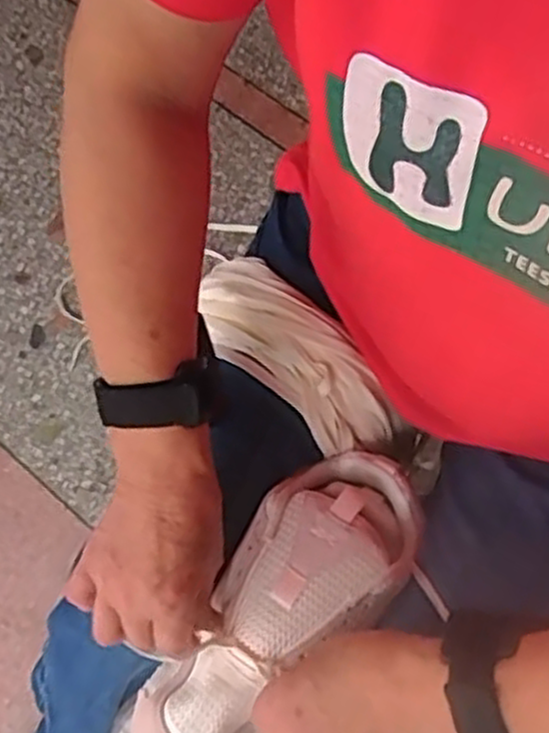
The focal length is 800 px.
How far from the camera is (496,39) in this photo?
0.242 meters

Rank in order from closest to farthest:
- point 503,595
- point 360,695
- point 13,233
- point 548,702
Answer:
point 548,702 < point 360,695 < point 503,595 < point 13,233

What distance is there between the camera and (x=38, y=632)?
941 millimetres

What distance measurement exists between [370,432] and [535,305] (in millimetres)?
237

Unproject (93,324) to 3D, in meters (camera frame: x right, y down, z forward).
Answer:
(-0.093, -0.022, 0.412)

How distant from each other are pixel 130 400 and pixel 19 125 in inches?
36.78

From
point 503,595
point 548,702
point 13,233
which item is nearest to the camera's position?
point 548,702

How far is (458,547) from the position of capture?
0.483 m

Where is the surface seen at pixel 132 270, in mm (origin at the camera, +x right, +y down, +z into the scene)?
(-71, -48, 398)

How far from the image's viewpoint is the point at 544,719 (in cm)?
32.5

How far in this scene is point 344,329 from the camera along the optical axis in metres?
0.519

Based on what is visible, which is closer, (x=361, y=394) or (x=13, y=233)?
(x=361, y=394)

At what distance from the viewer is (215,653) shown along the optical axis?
48.0cm

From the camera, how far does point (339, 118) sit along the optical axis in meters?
0.309

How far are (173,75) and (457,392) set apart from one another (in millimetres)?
226

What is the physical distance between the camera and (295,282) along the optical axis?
0.528m

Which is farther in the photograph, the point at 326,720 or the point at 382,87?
the point at 326,720

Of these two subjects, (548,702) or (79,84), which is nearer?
(548,702)

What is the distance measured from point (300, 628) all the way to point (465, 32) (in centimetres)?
34.1

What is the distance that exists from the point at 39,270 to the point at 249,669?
0.769 metres

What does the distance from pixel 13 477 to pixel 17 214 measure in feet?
1.260

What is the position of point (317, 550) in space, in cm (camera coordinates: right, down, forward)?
(2.6, 11.0, 47.8)

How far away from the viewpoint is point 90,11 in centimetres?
36.3
